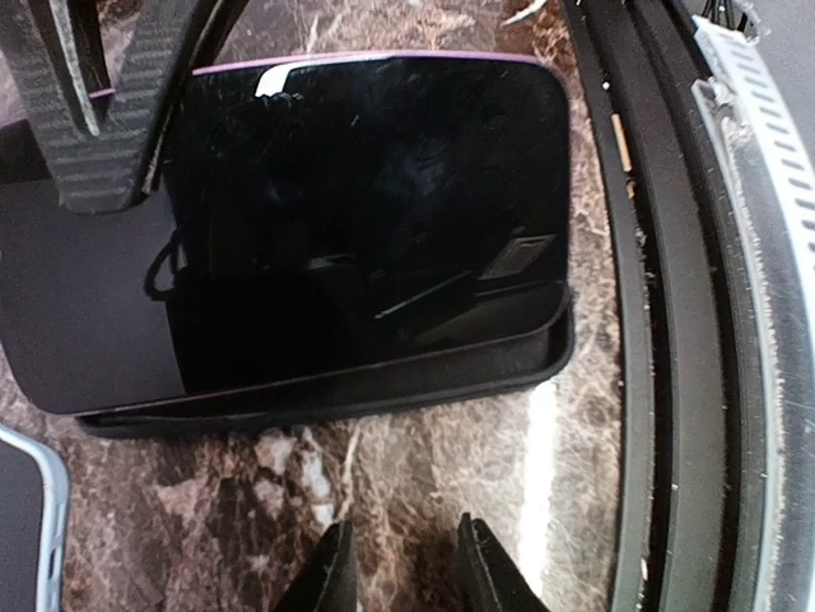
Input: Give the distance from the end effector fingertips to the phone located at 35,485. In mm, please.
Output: 118 mm
